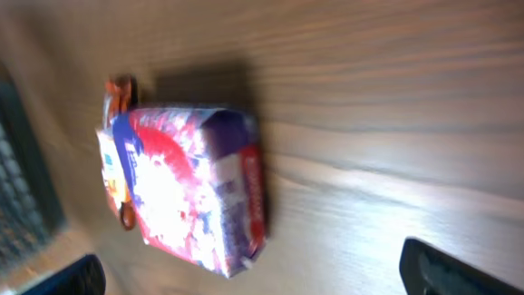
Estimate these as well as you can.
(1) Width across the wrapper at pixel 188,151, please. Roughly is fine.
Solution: 112 millimeters.
